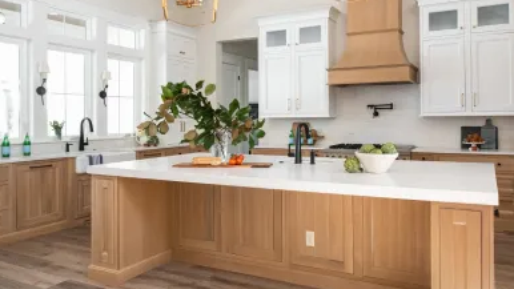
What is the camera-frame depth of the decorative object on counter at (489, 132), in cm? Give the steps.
Opposite edges: (489, 117), (490, 150)
Real size across the view ≈ 39.1 cm
Apparent size = sqrt((490 - 489)^2 + (150 - 117)^2) = 33 px
Focal length ≈ 410 px
Depth = focal length * real size / apparent size = 410 * 39.1 / 33 = 485.8 cm
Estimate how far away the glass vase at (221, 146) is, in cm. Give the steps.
Opposite edges: (222, 129), (222, 163)
Real size across the view ≈ 23.9 cm
Apparent size = 163 - 129 = 34 px
Depth = focal length * real size / apparent size = 410 * 23.9 / 34 = 288.2 cm
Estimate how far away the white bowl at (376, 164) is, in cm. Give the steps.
Opposite edges: (355, 154), (398, 156)
Real size across the view ≈ 24.5 cm
Apparent size = sqrt((398 - 355)^2 + (156 - 154)^2) = 43 px
Depth = focal length * real size / apparent size = 410 * 24.5 / 43 = 233.6 cm
